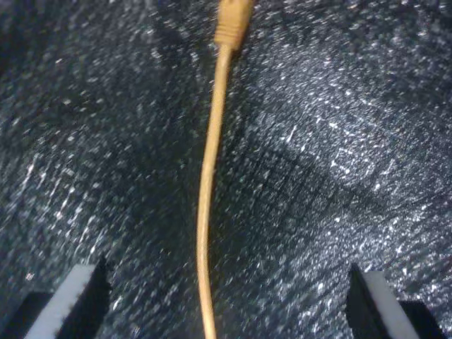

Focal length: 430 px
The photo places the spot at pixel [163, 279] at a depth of 24.7 centimetres.
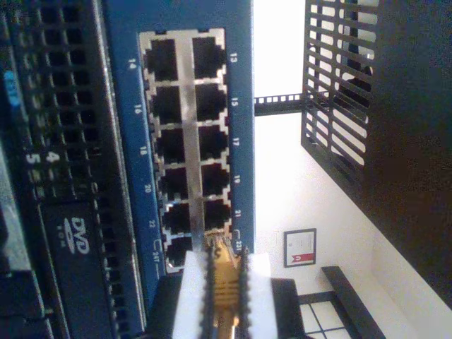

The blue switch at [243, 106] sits 14.5 centimetres from the camera.
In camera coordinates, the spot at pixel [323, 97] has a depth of 52.7 centimetres.
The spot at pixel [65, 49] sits 12.0 centimetres from the camera.
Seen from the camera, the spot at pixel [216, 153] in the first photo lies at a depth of 23.2 centimetres.
